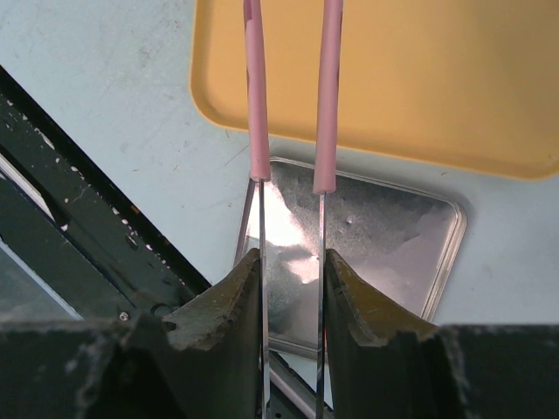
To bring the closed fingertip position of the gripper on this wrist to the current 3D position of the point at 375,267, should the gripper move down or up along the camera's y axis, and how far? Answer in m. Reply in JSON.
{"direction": "down", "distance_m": 0.034}

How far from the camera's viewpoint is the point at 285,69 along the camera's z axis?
0.302m

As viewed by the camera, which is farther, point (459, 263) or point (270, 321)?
point (270, 321)

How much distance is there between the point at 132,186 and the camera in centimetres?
35.5

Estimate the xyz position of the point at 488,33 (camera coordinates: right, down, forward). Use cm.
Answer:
(15.5, -13.0, 27.0)

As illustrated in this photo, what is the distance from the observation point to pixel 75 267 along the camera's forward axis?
383mm

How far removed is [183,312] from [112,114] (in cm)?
30.1

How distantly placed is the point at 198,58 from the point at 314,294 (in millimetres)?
229

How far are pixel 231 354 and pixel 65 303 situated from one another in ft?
1.296

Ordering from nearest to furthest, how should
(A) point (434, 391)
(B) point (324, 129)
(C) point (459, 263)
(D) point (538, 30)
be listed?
(A) point (434, 391) → (B) point (324, 129) → (D) point (538, 30) → (C) point (459, 263)

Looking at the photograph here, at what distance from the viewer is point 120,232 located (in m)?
0.368

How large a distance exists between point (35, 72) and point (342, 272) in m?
0.357

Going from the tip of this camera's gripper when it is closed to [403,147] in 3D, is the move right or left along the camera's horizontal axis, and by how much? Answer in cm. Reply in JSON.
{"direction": "right", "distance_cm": 9.6}

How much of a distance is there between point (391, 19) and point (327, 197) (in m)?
0.147

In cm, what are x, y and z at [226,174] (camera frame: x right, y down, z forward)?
(-4.6, -3.1, 33.6)

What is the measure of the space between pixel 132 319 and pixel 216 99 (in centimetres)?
23.7

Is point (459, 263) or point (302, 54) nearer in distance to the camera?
point (302, 54)

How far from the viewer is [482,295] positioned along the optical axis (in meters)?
0.326

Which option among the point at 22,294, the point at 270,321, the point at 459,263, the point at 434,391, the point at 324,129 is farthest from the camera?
the point at 22,294

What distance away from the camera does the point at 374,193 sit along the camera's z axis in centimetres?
31.6

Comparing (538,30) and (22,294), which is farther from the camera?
(22,294)

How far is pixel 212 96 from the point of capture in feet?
1.041

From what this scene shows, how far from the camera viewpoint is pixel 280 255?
346 mm

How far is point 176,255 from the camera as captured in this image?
0.369 m

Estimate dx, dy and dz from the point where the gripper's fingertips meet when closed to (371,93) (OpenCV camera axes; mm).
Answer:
(68, -110, 146)

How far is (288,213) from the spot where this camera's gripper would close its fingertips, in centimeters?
18.6

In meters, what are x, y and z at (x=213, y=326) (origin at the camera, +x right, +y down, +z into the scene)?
(-0.013, 0.024, 0.076)
